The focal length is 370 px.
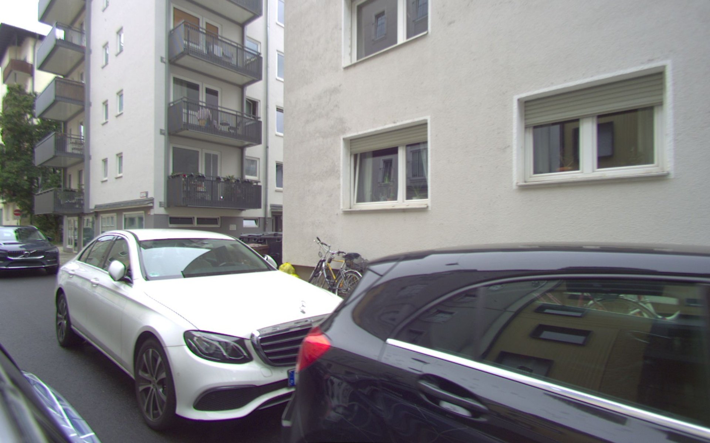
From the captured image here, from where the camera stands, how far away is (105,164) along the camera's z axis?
18.3 metres

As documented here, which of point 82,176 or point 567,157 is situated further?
point 82,176

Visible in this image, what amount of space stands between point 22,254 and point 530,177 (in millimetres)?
14523

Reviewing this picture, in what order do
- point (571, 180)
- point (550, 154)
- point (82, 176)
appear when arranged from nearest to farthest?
point (571, 180) < point (550, 154) < point (82, 176)

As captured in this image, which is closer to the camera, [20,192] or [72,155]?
[72,155]

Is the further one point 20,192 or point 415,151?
point 20,192

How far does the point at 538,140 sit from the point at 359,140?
326cm

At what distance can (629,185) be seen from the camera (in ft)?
14.0

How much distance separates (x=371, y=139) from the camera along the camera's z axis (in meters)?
7.16

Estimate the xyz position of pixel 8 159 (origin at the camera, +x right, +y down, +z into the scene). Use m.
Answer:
(-27.53, -4.76, 29.78)

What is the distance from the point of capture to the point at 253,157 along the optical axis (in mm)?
17461

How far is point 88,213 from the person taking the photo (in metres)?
19.5

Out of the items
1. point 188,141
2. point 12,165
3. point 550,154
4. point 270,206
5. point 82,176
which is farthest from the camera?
point 12,165

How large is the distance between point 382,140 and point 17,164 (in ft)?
119

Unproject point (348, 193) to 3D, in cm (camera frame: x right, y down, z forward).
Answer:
(-2, -52, 747)

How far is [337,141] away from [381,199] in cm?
147

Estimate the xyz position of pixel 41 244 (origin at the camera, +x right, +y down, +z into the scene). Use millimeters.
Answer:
(-10038, 787, 12007)

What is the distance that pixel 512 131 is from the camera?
5.13 metres

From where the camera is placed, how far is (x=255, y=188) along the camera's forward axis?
51.8ft

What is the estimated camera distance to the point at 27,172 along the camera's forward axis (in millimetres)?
30136

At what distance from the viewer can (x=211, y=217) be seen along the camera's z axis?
52.0 ft

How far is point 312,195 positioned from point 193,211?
920 cm

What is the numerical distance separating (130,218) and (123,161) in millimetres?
2483
